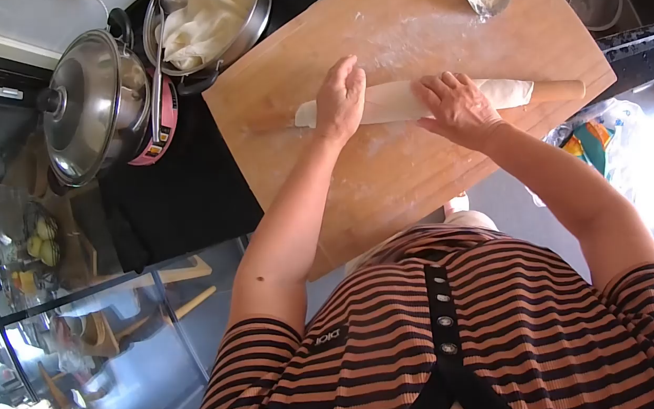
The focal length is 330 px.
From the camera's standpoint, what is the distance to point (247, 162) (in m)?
0.545

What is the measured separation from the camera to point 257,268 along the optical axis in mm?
329

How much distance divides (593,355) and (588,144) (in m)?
0.470

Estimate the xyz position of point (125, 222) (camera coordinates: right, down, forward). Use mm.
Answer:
(-463, 54, 644)

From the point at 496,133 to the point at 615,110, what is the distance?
327mm

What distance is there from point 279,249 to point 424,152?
264mm

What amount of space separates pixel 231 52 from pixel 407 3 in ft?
1.013

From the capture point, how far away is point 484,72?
0.427 metres

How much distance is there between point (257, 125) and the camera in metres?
0.525

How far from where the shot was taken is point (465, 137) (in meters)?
0.376

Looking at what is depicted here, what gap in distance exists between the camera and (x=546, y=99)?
399 mm

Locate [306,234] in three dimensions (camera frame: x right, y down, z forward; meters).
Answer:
(-0.023, 0.033, 0.362)

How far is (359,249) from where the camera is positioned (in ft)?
1.679

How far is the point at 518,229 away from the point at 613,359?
3.753 ft

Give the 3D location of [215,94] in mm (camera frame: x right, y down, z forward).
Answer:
(-206, -192, 541)

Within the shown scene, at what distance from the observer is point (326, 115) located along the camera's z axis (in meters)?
0.400

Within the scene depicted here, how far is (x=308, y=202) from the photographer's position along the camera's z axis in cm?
36.9
